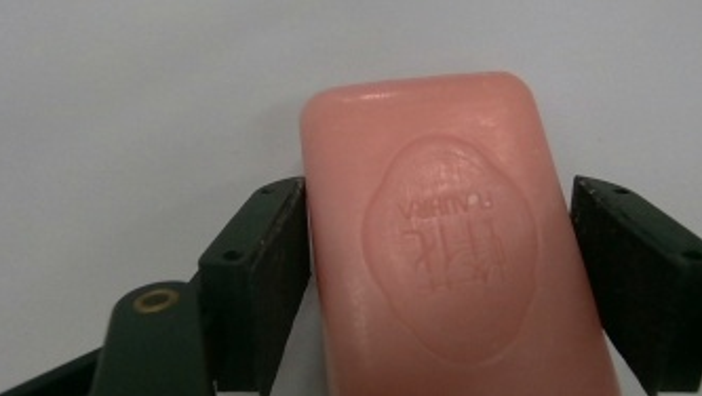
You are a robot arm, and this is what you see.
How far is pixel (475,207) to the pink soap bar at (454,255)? About 0.9cm.
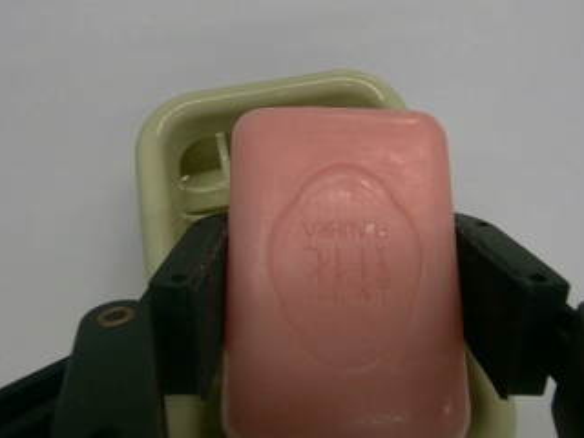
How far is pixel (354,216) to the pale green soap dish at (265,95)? About 6.1cm.
